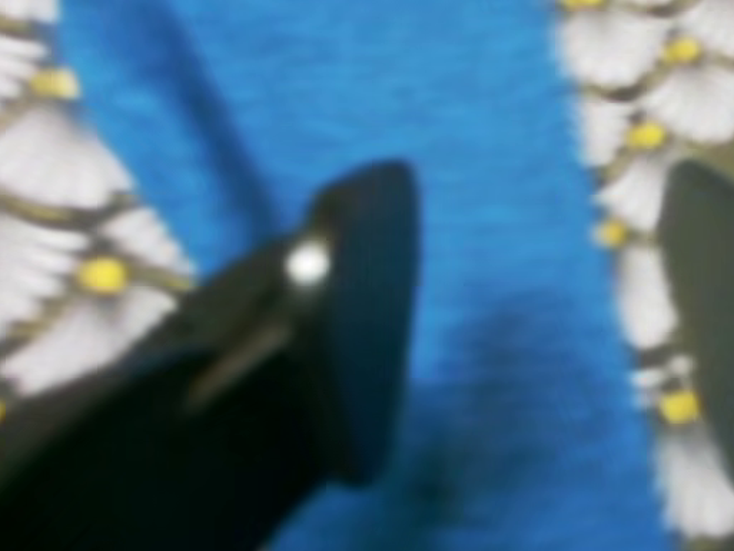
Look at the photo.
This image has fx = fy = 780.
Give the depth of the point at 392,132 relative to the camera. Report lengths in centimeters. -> 15.6 cm
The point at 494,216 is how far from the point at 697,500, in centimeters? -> 6.6 cm
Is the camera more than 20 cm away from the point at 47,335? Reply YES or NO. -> NO
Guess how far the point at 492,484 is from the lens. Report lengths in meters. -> 0.135 m
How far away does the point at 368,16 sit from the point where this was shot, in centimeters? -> 16.4 cm
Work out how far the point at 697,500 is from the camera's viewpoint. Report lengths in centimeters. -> 13.6 cm
